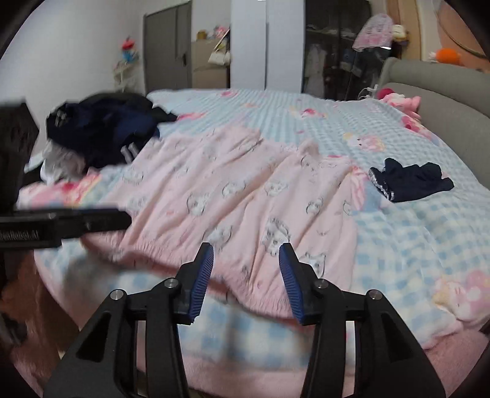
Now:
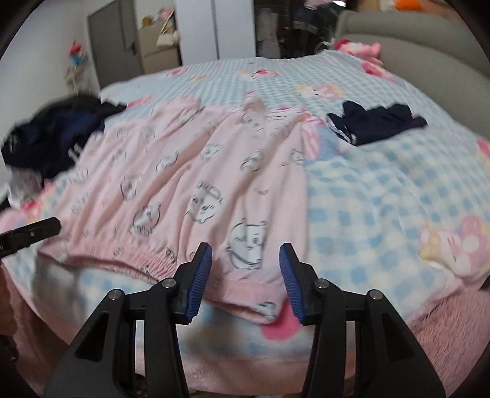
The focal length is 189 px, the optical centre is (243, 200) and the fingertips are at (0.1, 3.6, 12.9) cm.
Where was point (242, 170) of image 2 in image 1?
[307, 214]
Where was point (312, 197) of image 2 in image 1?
[359, 244]
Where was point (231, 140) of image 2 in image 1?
[293, 181]
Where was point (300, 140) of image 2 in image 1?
[349, 191]
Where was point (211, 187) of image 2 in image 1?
[280, 223]
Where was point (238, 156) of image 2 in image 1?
[300, 198]
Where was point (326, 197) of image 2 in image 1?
[370, 245]
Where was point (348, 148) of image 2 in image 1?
[388, 205]
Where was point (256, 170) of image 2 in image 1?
[316, 215]
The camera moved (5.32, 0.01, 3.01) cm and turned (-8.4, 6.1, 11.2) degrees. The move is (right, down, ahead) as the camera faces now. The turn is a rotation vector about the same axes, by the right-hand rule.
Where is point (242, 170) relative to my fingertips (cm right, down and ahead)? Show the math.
Match in image 1: (307, 214)
Lens distortion: too large to triangulate
Depth ≈ 19.3 cm
Right of the camera = (x - centre x) × depth / focal length = (242 - 243) × 19.3 / 189 = -0.1 cm
Down from the camera = (y - centre y) × depth / focal length = (170 - 200) × 19.3 / 189 = -3.1 cm
From the fingertips = (right, down, depth) - fingertips = (-0.1, -3.1, 19.3) - (0.1, 3.6, 12.9) = (-0.2, -6.7, 6.4) cm
Would the fingertips close on that exact spot? no
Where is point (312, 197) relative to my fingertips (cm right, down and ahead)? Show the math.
Match in image 1: (359, 244)
Lens distortion: too large to triangulate
Depth ≈ 17.0 cm
Right of the camera ≈ 6.5 cm
Down from the camera ≈ -0.3 cm
From the fingertips = (right, down, depth) - fingertips = (6.5, -0.3, 17.0) - (0.1, 3.6, 12.9) = (6.4, -3.9, 4.1) cm
Would the fingertips close on that exact spot? no
